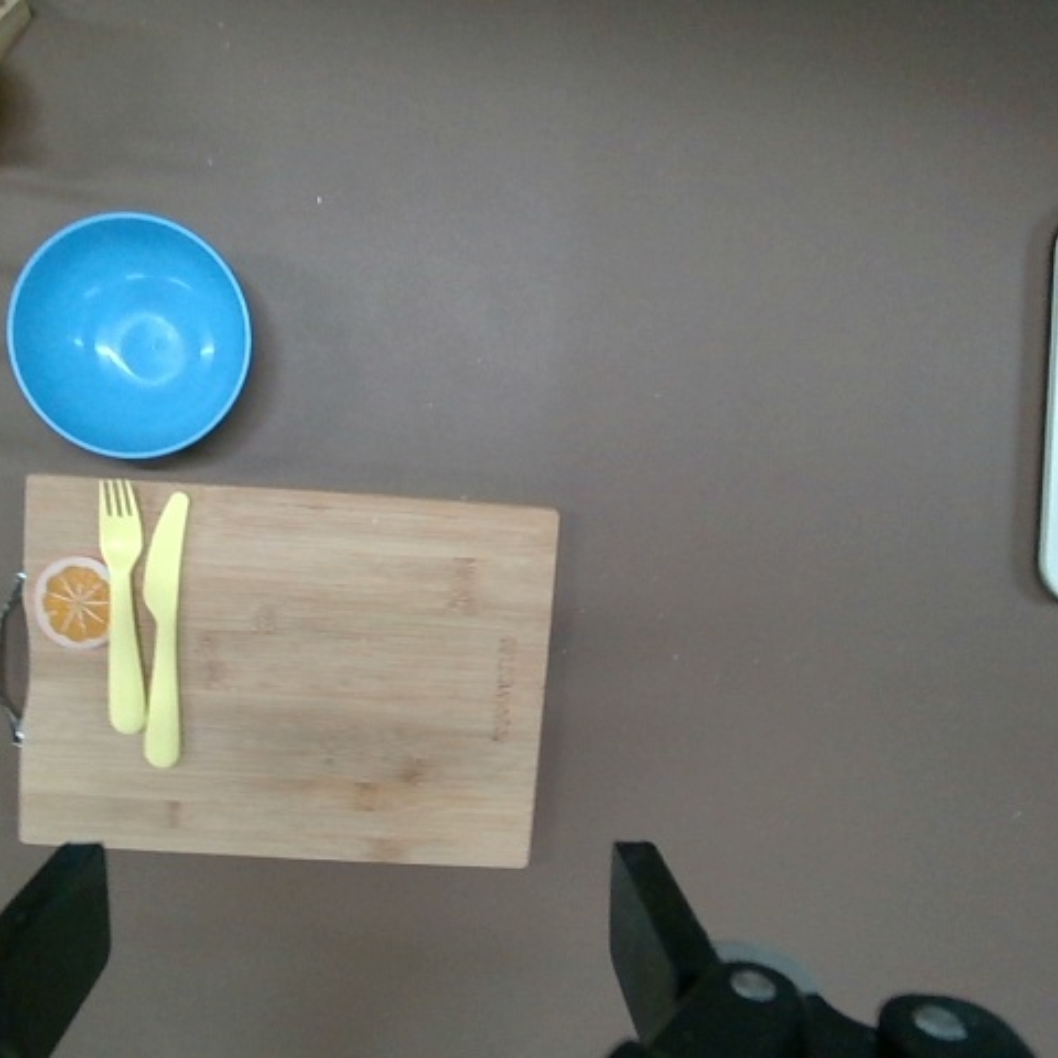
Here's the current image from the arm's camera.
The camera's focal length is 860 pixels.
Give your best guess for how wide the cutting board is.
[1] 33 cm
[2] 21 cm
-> 1
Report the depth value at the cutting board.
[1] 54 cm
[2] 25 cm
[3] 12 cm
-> 1
